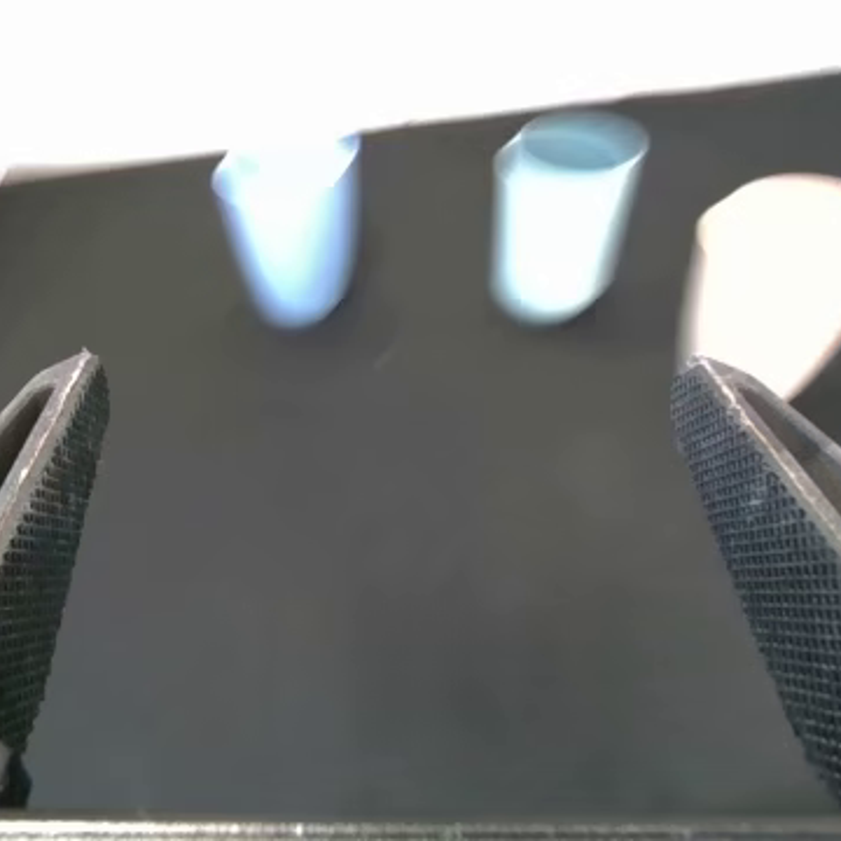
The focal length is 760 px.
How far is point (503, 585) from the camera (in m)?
0.364
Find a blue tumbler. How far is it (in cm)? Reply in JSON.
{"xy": [286, 223], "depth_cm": 45.0}
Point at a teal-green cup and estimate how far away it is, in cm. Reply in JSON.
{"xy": [564, 211], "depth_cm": 41.5}
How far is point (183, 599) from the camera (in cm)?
37.8
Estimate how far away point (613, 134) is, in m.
0.449
